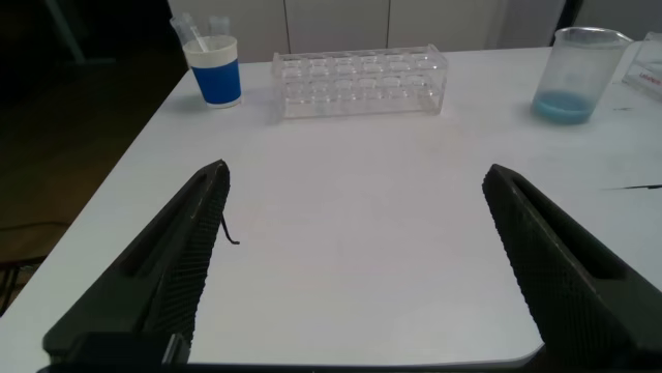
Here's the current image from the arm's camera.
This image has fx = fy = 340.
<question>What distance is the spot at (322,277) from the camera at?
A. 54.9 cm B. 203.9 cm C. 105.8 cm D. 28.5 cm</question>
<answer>D</answer>
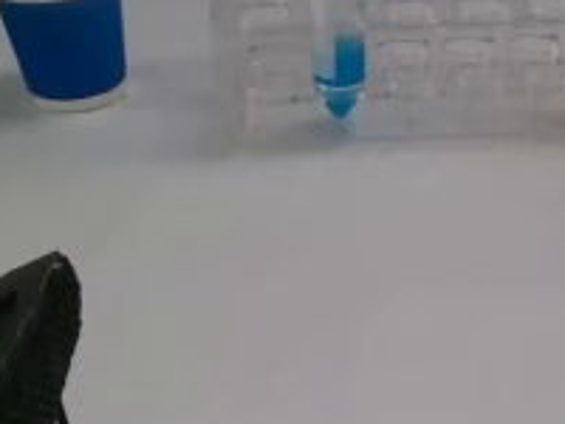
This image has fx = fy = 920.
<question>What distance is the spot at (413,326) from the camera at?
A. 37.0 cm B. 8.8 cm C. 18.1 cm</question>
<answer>A</answer>
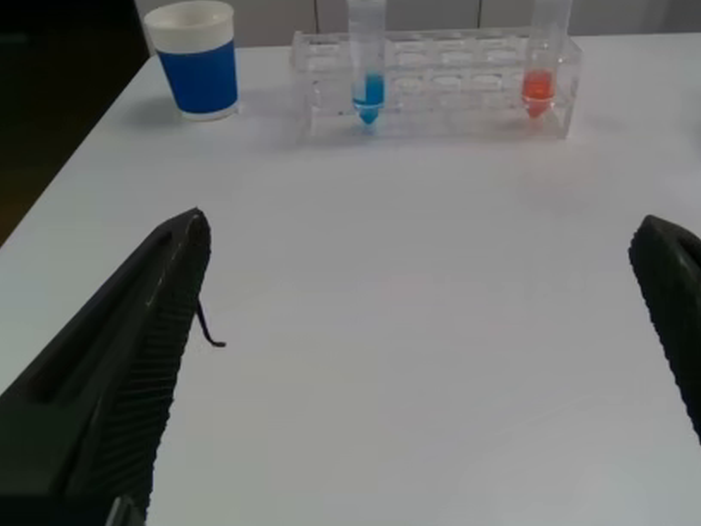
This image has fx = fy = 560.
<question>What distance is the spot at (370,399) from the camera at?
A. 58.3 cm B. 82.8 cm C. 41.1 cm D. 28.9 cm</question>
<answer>D</answer>
